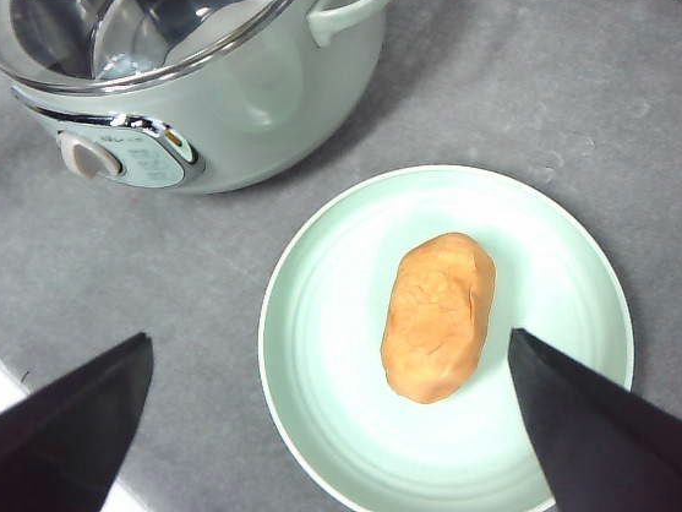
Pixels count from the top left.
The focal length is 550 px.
Can you estimate how wide the potato actually is? ~4.9 cm.
Depth to the green plate, please. ~30.6 cm.
From the image, estimate how long the potato really is. ~8.7 cm.
